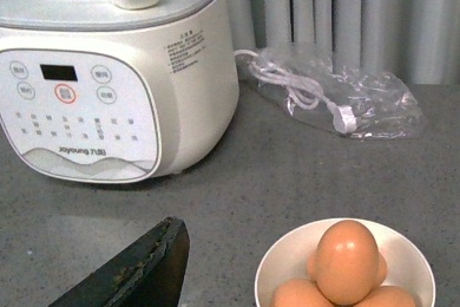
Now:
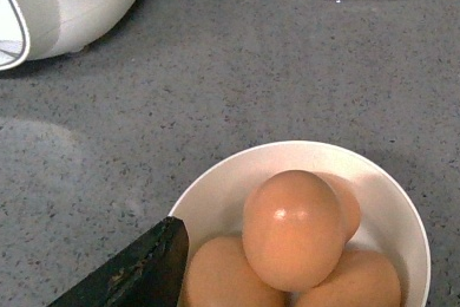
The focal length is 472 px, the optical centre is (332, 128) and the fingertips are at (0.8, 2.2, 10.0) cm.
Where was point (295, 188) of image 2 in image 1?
[348, 230]
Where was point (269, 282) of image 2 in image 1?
[330, 297]
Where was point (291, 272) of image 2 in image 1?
[345, 286]
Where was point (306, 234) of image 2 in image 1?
[355, 259]
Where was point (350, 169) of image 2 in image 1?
[380, 235]
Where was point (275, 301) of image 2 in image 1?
out of view
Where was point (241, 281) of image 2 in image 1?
[311, 300]
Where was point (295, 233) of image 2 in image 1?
[348, 258]
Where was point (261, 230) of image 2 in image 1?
[325, 261]
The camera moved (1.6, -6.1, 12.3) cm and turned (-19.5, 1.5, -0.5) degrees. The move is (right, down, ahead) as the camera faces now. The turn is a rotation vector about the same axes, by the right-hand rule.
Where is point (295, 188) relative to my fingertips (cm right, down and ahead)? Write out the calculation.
In image 1: (348, 230)
Lens distortion: small
With the camera's turn undone = (348, 230) rotated by (19.5, -1.5, 0.5) degrees = (335, 68)
Parallax in y = 68 - 188 = -120 px
Pixels from centre = 68 - 128 = -60 px
Depth = (focal length · move down - pixels from centre · move ahead) / parallax = (472 · (-6.1) - (-60) · 12.3) / (-120) = (-2879.2 - (-738)) / (-120) = -2141.2 / (-120) = 17.8 cm
Right of the camera = (x - centre x) · depth / focal length = (295 - 332) · 17.8 / 472 = -1.4 cm
Down from the camera = (y - centre y) · depth / focal length = (188 - 128) · 17.8 / 472 = 2.3 cm
From the fingertips = (right, down, depth) - fingertips = (-1.4, 2.3, 17.8) - (0.8, 2.2, 10.0) = (-2.2, 0.1, 7.8) cm
Is that point where the fingertips would close? no
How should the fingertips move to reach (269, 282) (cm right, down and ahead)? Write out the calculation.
In image 1: (330, 297)
Lens distortion: small
With the camera's turn undone = (330, 297) rotated by (19.5, -1.5, 0.5) degrees = (317, 130)
Parallax in y = 130 - 282 = -152 px
Pixels from centre = 130 - 128 = 2 px
Depth = (focal length · move down - pixels from centre · move ahead) / parallax = (472 · (-6.1) - 2 · 12.3) / (-152) = (-2879.2 - 24.6) / (-152) = -2903.8 / (-152) = 19.1 cm
Right of the camera = (x - centre x) · depth / focal length = (269 - 332) · 19.1 / 472 = -2.5 cm
Down from the camera = (y - centre y) · depth / focal length = (282 - 128) · 19.1 / 472 = 6.2 cm
From the fingertips = (right, down, depth) - fingertips = (-2.5, 6.2, 19.1) - (0.8, 2.2, 10.0) = (-3.3, 4.0, 9.1) cm
Is that point where the fingertips would close? no
